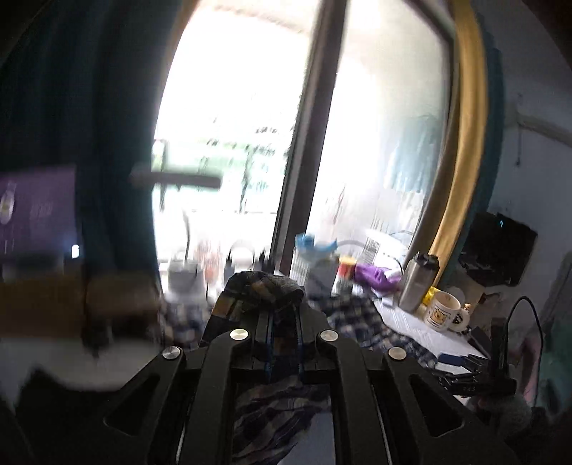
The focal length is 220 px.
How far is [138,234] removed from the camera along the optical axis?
0.371 m

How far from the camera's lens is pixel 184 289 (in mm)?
458

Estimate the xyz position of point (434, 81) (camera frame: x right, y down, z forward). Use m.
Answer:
(0.628, -0.656, 0.571)

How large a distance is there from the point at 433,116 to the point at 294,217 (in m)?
0.732

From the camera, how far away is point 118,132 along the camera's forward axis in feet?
0.891

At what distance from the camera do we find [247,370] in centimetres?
6.6

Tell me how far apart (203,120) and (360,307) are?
0.567 meters

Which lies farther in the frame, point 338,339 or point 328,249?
point 328,249

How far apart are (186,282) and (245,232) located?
21.2 cm

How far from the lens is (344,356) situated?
0.066 meters

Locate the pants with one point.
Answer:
(265, 286)

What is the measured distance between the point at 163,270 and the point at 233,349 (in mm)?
486

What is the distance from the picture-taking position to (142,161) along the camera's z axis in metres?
0.311

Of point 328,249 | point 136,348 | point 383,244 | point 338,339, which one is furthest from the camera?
point 383,244

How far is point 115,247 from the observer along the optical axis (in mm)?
359

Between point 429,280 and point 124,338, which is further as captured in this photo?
point 429,280

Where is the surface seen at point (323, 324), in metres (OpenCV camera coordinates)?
(0.017, 0.036, 0.088)

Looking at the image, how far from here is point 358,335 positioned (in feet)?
1.319
